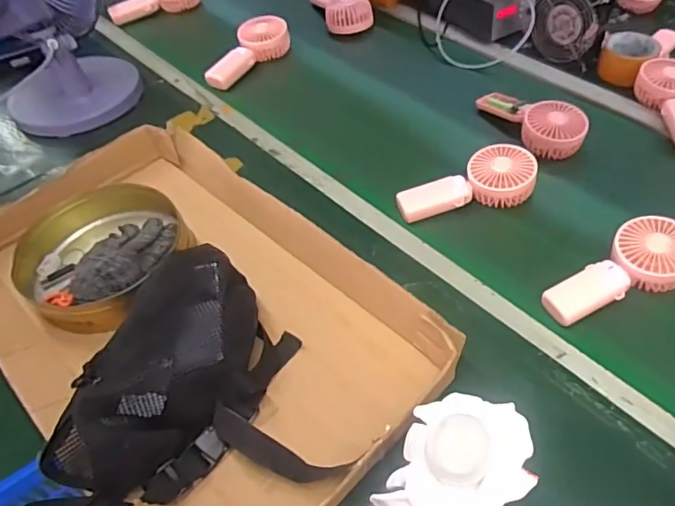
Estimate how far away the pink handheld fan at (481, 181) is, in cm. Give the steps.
Opposite edges: (395, 195), (537, 172)
Real size ≈ 19.0 cm
Apparent size = √((537 - 395)² + (195 - 172)²) = 144 px
Focal length ≈ 520 px
Distance from the camera = focal length × real size / apparent size = 520 × 19.0 / 144 = 68.6 cm
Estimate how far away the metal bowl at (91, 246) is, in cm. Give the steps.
Opposite edges: (162, 192), (39, 315)
Real size ≈ 21.0 cm
Apparent size = √((162 - 39)² + (315 - 192)²) = 174 px
Distance from the camera = focal length × real size / apparent size = 520 × 21.0 / 174 = 62.8 cm
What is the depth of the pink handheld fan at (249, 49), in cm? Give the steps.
Opposite edges: (204, 75), (288, 26)
Real size ≈ 17.4 cm
Apparent size = √((288 - 204)² + (75 - 26)²) = 97 px
Distance from the camera = focal length × real size / apparent size = 520 × 17.4 / 97 = 93.3 cm
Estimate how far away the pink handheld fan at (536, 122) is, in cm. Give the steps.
Opposite edges: (476, 109), (589, 123)
Real size ≈ 16.9 cm
Apparent size = √((589 - 476)² + (123 - 109)²) = 114 px
Distance from the camera = focal length × real size / apparent size = 520 × 16.9 / 114 = 77.1 cm
